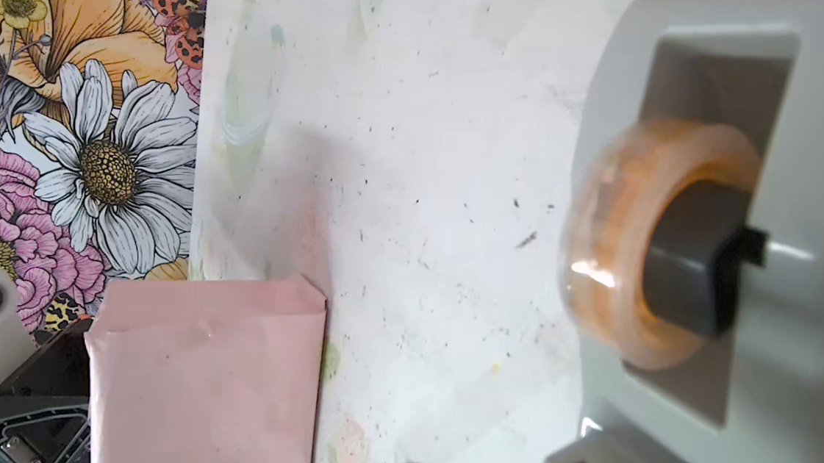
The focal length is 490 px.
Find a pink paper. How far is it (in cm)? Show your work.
Pixel: (206, 354)
Edge pixels: (91, 411), (315, 409)
Apparent span = √((315 - 91)² + (411 - 409)²) = 224 px
True span ≈ 13.4 cm
Depth = focal length × true span / apparent span = 490 × 13.4 / 224 = 29.3 cm
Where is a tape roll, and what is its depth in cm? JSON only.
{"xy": [667, 155], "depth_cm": 8.5}
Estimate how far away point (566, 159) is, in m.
0.169
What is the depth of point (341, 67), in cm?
33.1
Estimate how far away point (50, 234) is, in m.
0.812
